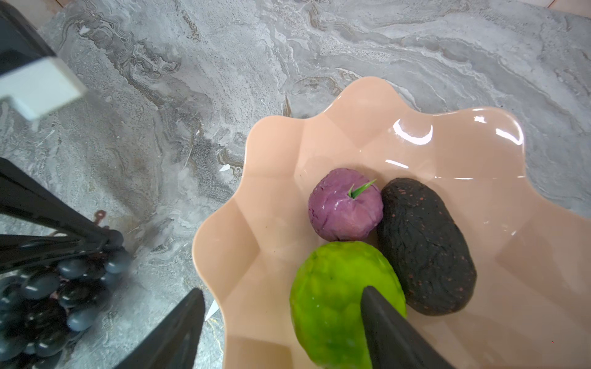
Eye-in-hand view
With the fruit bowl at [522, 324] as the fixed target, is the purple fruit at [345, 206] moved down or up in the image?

down

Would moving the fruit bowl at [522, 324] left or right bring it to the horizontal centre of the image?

left

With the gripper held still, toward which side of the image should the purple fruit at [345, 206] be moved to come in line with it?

left

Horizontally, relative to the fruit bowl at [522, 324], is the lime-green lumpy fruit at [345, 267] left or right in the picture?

left

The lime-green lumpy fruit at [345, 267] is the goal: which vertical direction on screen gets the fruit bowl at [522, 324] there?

up

